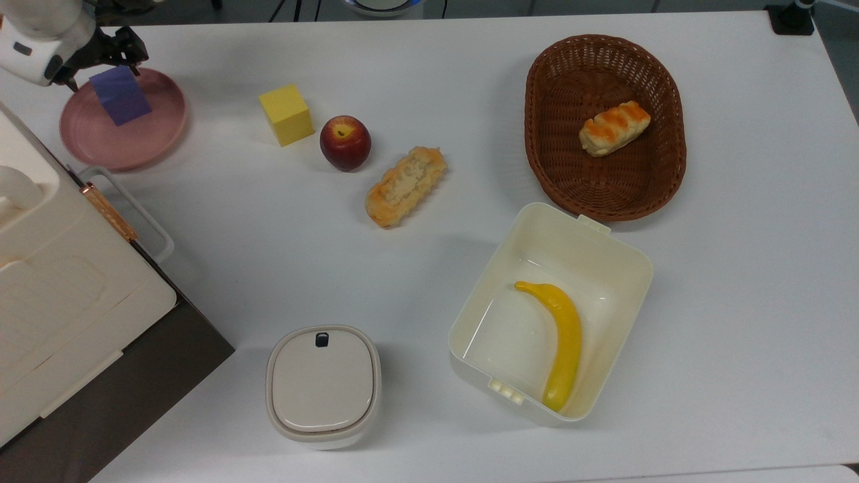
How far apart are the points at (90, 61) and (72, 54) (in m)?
0.033
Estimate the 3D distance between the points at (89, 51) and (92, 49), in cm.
0.5
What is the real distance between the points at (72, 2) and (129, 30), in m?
0.143
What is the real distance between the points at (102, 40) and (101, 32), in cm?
1.1
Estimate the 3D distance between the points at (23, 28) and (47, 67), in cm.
4.8
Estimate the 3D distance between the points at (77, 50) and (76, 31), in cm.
4.6
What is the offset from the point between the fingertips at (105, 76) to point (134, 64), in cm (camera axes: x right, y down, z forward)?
5.3, -1.4, -1.6
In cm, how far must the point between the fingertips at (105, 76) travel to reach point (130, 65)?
5.9
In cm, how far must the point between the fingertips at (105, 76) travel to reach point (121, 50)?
6.6
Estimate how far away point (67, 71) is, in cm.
83.7
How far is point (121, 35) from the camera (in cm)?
83.2
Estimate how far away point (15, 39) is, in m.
0.707
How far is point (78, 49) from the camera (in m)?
0.762
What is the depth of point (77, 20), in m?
0.711
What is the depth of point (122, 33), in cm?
83.2
